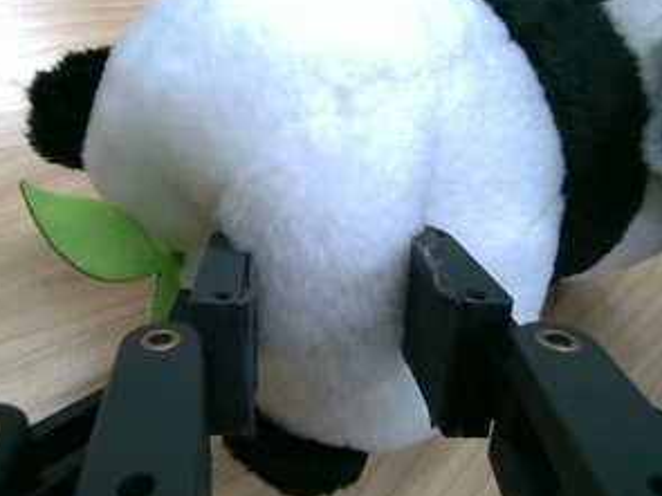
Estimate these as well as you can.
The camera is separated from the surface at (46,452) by 6.0 centimetres.
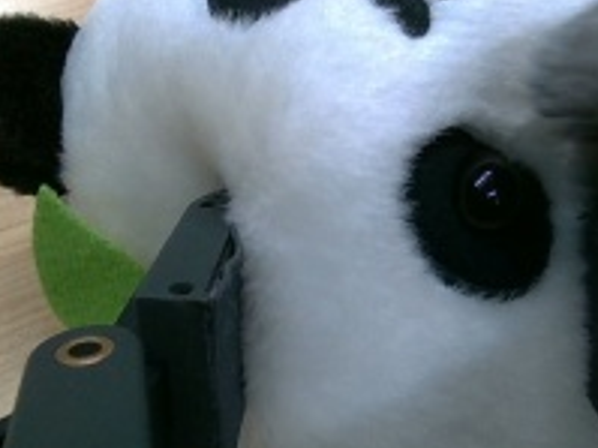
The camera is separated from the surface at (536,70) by 7.6 centimetres.
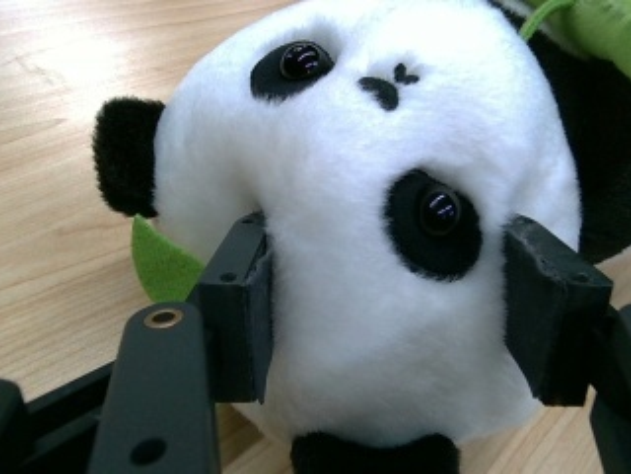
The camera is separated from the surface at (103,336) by 14.7 centimetres.
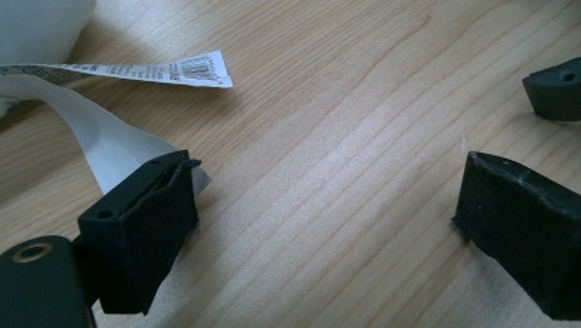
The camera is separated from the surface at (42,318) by 4.5 centimetres.
